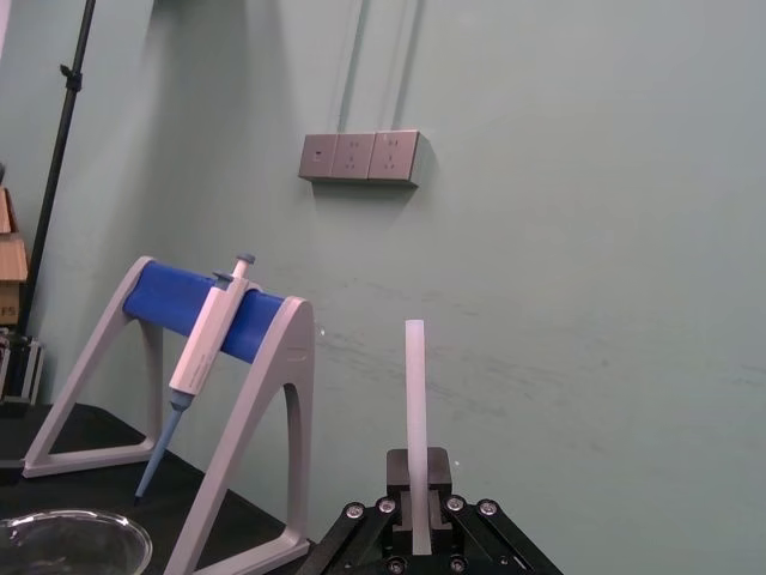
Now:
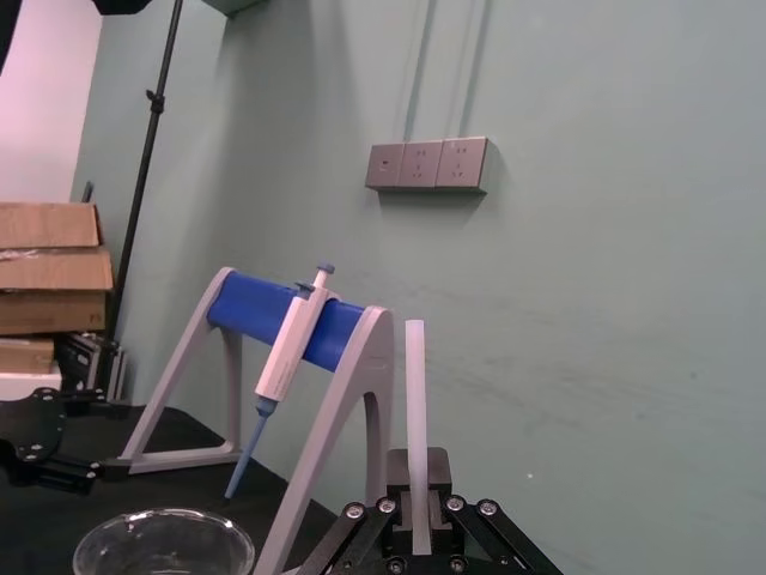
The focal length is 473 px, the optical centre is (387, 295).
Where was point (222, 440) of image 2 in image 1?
[142, 437]
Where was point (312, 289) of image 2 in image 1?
[231, 279]
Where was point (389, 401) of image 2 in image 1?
[310, 392]
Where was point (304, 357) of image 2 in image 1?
[222, 349]
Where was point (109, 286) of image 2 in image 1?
[23, 277]
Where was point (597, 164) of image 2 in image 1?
[522, 161]
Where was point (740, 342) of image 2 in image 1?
[645, 331]
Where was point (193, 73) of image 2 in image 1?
[118, 51]
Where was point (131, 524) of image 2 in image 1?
[14, 529]
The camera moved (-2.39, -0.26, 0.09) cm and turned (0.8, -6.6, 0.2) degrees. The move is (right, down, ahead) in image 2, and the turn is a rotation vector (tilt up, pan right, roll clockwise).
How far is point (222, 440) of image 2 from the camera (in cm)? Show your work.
Same point in image 1: (142, 437)
Lens distortion: small
With the camera's turn undone = (142, 437) rotated by (-0.8, 6.6, -0.2) degrees = (207, 438)
Parallax in x = 207 - 222 = -15 px
Pixels from centre = 207 - 387 = -180 px
Depth = (focal length × move right - pixels from centre × move ahead) / parallax = (473 × (-2.39) - (-180) × 0.09) / (-15) = (-1130.47 - (-16.2)) / (-15) = -1114.27 / (-15) = 74.3 cm
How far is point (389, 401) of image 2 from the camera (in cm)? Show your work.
Same point in image 1: (310, 392)
Lens distortion: small
With the camera's turn undone = (310, 392) rotated by (-0.8, 6.6, -0.2) degrees = (365, 398)
Parallax in x = 365 - 389 = -24 px
Pixels from centre = 365 - 387 = -22 px
Depth = (focal length × move right - pixels from centre × move ahead) / parallax = (473 × (-2.39) - (-22) × 0.09) / (-24) = (-1130.47 - (-1.98)) / (-24) = -1128.49 / (-24) = 47.0 cm
